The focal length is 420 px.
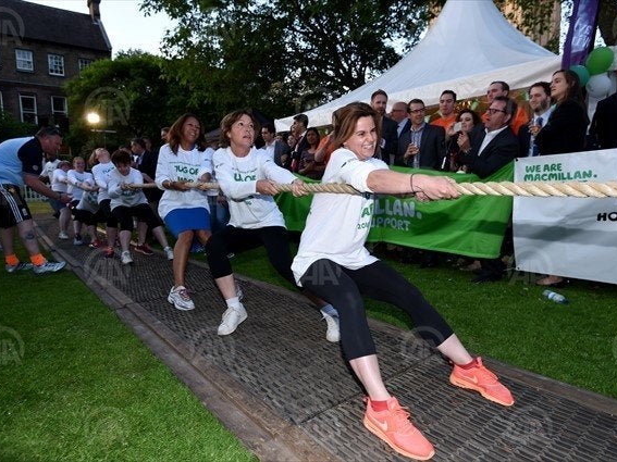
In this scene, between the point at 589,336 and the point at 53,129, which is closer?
the point at 589,336

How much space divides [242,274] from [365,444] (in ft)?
13.3

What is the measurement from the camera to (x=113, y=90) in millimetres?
32865

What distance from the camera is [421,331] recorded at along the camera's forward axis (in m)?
2.61

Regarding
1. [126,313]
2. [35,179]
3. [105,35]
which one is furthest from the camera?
[105,35]

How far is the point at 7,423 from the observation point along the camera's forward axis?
2504 millimetres

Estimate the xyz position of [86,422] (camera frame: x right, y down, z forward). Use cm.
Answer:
(-130, 112, 249)

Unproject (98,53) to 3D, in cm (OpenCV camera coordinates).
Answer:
(-2050, -1733, 4147)

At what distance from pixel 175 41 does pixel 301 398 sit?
19668 millimetres

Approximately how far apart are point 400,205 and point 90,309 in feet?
13.7

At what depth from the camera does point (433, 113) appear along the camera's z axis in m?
9.39

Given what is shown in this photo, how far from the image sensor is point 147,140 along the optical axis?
9699 millimetres

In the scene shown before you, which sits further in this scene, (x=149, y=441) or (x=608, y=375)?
(x=608, y=375)

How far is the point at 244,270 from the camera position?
6.45 meters

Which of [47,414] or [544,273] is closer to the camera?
[47,414]

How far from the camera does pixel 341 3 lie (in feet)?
53.3

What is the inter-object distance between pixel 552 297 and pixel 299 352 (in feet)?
9.19

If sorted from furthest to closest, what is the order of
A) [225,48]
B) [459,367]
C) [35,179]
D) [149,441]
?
[225,48] → [35,179] → [459,367] → [149,441]

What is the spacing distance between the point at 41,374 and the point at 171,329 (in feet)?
3.56

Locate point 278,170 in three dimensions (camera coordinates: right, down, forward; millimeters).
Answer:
(-267, -537, 3711)

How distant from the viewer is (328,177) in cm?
266

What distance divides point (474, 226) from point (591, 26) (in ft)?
13.0

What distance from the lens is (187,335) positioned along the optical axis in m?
3.83
